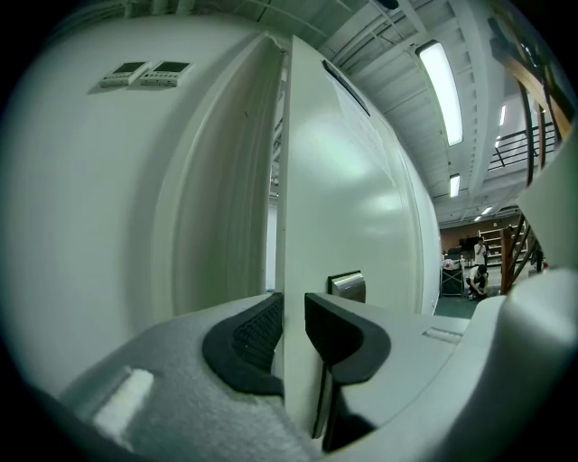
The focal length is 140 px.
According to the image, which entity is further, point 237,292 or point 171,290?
point 237,292

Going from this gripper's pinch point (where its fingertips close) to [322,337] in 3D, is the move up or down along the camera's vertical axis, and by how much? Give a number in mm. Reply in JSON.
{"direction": "down", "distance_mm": 25}

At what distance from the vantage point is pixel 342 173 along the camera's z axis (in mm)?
171

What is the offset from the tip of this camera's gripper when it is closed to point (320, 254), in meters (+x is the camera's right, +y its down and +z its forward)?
(0.022, -0.028, 0.023)

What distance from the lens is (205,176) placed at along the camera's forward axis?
0.439ft

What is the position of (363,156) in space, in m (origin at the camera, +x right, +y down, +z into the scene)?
(0.149, -0.147, 0.240)

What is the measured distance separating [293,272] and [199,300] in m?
0.100

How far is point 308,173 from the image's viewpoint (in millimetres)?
138

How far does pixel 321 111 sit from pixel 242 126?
0.126 metres

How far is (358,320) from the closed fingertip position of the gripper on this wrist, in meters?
0.056

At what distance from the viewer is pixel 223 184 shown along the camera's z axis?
0.146m

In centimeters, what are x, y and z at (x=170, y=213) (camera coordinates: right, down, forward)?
(-11.8, -1.5, 10.8)

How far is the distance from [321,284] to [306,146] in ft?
0.500

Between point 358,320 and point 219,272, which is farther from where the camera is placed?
point 219,272

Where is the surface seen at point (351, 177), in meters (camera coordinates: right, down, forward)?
(0.091, -0.076, 0.186)

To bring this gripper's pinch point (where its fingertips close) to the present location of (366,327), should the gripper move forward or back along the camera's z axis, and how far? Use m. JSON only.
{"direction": "back", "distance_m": 0.054}

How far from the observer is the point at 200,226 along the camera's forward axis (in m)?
0.126

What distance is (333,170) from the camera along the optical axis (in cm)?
15.9

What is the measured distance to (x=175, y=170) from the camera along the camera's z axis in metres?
0.114

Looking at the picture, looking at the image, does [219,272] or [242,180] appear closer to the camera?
[219,272]

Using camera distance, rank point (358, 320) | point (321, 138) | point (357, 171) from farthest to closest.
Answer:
point (357, 171) → point (321, 138) → point (358, 320)

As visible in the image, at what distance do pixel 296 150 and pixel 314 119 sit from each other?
78 mm

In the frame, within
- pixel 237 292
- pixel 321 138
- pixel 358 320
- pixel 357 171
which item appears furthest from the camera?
pixel 357 171

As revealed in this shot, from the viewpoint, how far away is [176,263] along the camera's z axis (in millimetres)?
106

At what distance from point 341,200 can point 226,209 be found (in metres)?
0.136

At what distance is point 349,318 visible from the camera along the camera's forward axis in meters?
0.066

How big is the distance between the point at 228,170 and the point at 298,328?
0.627 ft
